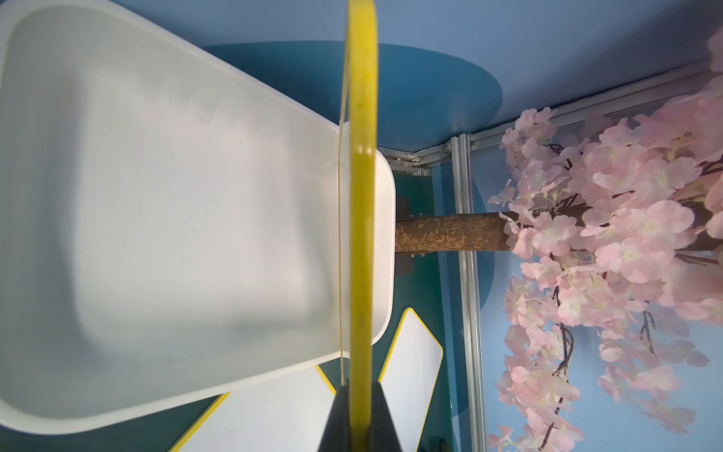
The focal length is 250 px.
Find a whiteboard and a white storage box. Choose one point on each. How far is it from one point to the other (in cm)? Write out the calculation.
Whiteboard: at (362, 196), depth ≈ 5.5 cm
White storage box: at (156, 196), depth ≈ 22.3 cm
Gap across the image ≈ 18.0 cm
Depth gap = 22.3 - 5.5 = 16.8 cm
Total distance = √(gap across the image² + depth gap²) = √(18.0² + 16.8²) = 24.6 cm
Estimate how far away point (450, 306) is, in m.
0.623
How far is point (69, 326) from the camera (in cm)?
18.3
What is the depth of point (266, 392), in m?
0.300
